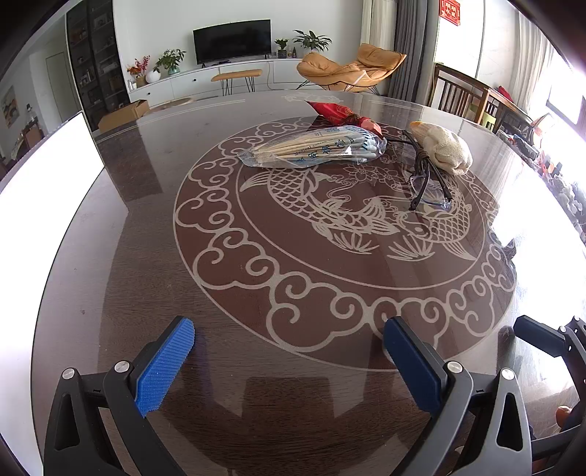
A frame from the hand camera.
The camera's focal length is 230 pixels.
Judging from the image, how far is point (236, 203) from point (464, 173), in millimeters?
265 millimeters
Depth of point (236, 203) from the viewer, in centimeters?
17.4 centimeters
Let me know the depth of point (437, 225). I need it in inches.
6.3 inches
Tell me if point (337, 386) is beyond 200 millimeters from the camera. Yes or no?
no
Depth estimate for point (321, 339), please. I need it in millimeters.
112 millimeters
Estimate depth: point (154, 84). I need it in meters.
1.752 meters
